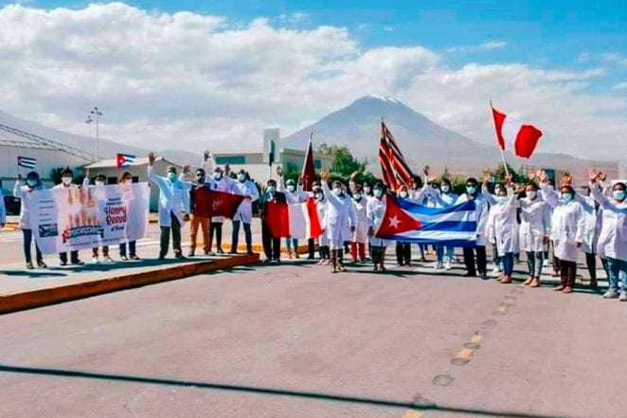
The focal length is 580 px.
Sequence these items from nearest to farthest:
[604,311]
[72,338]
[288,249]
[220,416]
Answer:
[220,416]
[72,338]
[604,311]
[288,249]

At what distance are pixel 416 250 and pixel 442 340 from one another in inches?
414

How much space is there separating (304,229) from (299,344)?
25.0 ft

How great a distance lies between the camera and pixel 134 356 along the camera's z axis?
578cm

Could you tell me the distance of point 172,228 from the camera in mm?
12724

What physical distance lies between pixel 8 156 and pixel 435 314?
52.0 m

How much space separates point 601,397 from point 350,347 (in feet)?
7.89

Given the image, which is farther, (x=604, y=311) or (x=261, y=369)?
(x=604, y=311)

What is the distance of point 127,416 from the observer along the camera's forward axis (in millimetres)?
4288

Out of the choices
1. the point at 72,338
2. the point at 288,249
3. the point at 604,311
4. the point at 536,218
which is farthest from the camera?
the point at 288,249

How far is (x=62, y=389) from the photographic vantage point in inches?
191

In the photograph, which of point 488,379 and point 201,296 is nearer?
point 488,379

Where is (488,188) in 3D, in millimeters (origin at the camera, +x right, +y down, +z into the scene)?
(3741, -446, 12523)

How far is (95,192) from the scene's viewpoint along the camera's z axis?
12.1 m

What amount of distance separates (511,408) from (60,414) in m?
3.41

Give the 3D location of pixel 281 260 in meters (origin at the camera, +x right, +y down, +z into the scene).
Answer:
(-0.77, 1.25, 14.27)

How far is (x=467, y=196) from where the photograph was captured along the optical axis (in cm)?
1222

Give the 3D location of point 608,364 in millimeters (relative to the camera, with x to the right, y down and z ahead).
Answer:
(2899, 1527, 5770)

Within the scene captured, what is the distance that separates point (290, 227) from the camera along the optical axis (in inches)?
547

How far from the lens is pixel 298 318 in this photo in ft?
25.0

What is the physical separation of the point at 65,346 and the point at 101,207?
20.9 ft

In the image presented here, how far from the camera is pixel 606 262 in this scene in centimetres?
1003

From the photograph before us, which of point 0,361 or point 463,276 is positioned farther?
point 463,276
